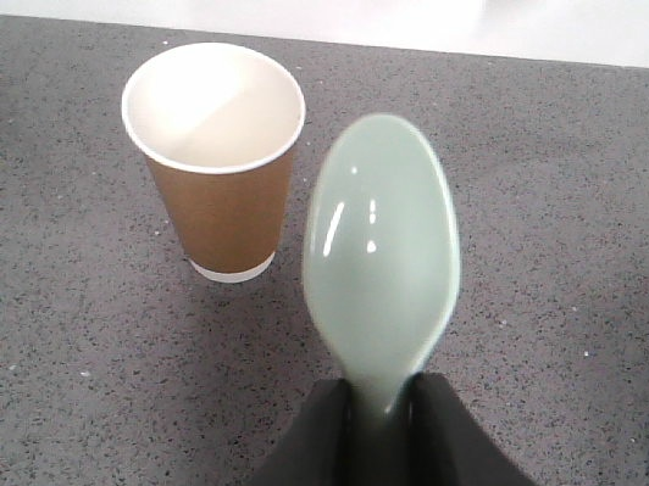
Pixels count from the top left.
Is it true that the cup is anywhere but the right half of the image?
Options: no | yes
yes
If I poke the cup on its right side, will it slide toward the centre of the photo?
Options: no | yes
no
